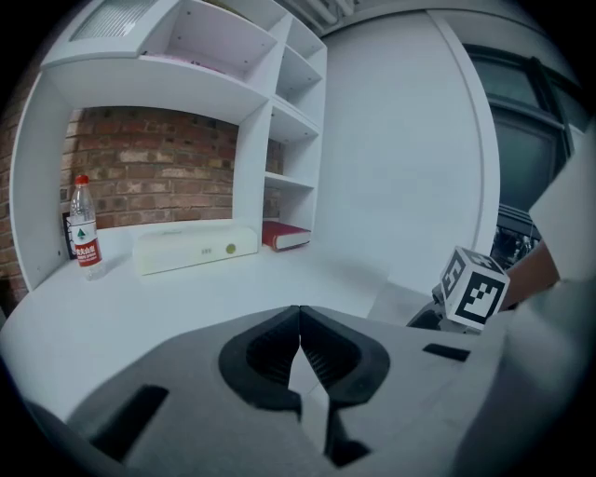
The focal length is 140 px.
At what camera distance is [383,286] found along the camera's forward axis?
298mm

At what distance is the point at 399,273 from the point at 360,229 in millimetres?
330

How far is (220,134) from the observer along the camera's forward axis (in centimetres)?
50.9

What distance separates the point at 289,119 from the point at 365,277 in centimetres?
59.6

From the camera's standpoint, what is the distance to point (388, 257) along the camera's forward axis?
2.289 feet

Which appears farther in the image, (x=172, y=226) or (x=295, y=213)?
(x=295, y=213)

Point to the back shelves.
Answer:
(271, 113)

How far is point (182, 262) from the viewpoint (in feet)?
0.90

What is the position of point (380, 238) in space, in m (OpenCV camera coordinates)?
(0.458, 0.001, 0.720)

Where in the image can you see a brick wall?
[159, 169]

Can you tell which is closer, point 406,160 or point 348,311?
point 348,311

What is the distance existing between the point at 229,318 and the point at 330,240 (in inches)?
33.28

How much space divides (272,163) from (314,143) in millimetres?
296

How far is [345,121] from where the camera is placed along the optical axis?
29.38 inches

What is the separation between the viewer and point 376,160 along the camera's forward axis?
2.200ft

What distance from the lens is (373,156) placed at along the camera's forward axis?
676 millimetres

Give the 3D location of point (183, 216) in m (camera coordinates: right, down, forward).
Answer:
(-0.483, -0.090, 0.496)

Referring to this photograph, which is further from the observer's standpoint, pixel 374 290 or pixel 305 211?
pixel 305 211

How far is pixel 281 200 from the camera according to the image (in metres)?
0.74
